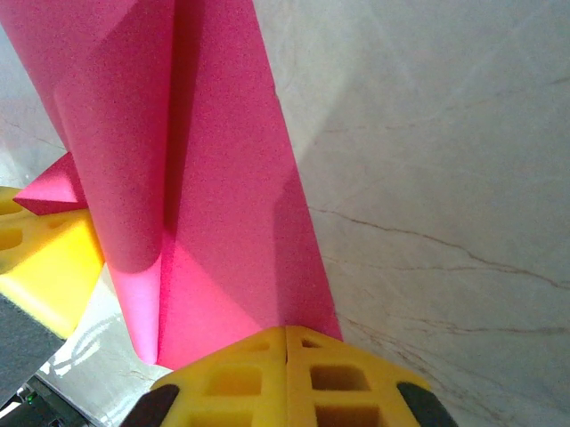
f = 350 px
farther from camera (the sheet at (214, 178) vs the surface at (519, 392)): The sheet at (214, 178).
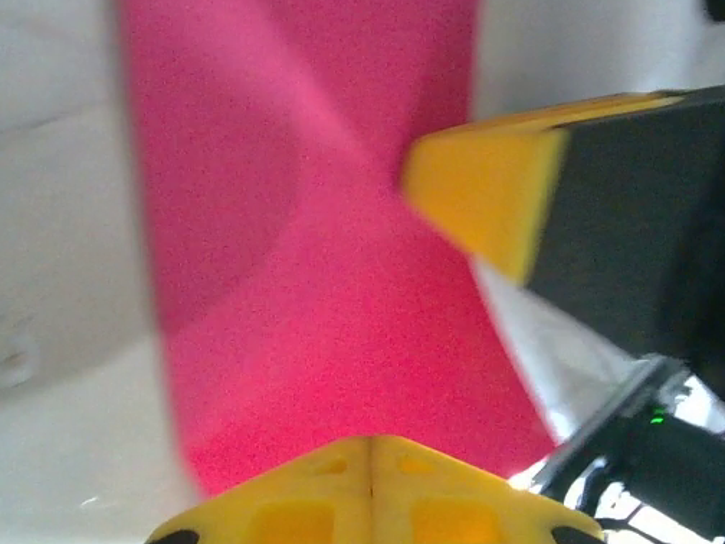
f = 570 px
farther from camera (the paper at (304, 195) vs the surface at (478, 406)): The surface at (478, 406).
